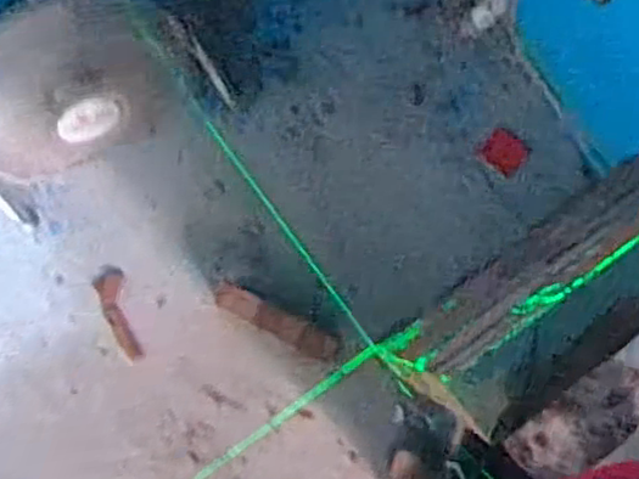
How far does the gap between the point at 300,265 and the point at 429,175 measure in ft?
0.935

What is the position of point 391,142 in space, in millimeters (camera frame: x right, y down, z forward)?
(128, -172, 1488)

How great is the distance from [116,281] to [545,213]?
0.748 metres

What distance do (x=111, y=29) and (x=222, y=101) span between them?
8.46 inches

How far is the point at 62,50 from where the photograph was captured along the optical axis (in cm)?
124.2

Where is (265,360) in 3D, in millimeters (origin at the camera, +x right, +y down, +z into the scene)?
(-91, 206, 1433)

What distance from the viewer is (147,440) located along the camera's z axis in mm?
1405

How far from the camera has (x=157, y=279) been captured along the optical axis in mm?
1438

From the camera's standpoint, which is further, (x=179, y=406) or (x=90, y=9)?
(x=179, y=406)

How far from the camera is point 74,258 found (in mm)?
1422

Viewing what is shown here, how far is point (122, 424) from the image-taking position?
151.0 cm

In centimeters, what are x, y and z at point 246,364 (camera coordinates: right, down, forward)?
(-12.3, 21.1, 142.8)

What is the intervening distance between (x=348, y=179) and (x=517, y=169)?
31.1 cm

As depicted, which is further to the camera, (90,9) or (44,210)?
(44,210)

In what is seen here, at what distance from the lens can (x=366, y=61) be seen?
4.842ft

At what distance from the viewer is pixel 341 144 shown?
4.834 feet

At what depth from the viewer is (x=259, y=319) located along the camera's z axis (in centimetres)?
142.6

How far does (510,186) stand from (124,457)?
81.1 cm

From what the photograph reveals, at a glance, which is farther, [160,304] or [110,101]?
[160,304]

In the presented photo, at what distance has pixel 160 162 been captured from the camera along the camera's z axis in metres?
1.393

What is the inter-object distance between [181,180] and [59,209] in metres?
0.203
